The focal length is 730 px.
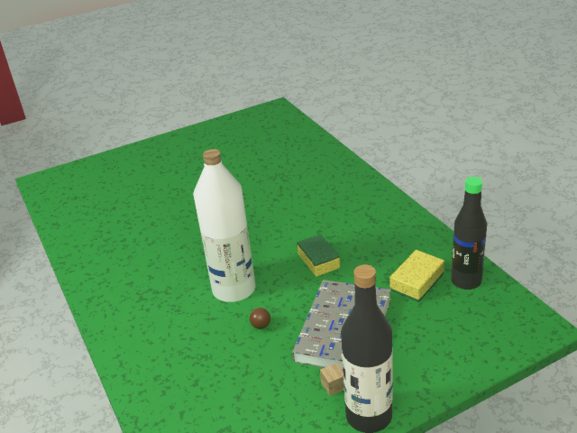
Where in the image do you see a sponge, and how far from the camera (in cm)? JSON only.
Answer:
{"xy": [318, 254], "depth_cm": 147.0}

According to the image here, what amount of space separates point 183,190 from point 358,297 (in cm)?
85.1

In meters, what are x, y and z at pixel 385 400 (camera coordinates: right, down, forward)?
(0.149, 0.284, 1.114)

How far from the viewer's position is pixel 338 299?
1370 mm

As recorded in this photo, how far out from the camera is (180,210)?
1701mm

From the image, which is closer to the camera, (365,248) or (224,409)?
(224,409)

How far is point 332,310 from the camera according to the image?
1346 mm

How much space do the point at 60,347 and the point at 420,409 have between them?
168.1 cm

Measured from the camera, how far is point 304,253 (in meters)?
1.489

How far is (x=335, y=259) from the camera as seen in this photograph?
146.4 cm

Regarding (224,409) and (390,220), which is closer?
(224,409)

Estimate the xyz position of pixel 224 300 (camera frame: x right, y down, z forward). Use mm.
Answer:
(-124, 165, 1429)

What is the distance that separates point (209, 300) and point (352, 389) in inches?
16.90

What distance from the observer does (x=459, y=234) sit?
1.333 m

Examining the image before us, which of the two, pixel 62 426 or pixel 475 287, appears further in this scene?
pixel 62 426

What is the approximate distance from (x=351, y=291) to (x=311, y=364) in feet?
0.589

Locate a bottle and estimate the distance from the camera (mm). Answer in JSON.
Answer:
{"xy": [469, 238], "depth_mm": 1325}

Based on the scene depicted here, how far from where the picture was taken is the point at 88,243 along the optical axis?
1.627m

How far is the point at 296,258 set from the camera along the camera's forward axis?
1.520m
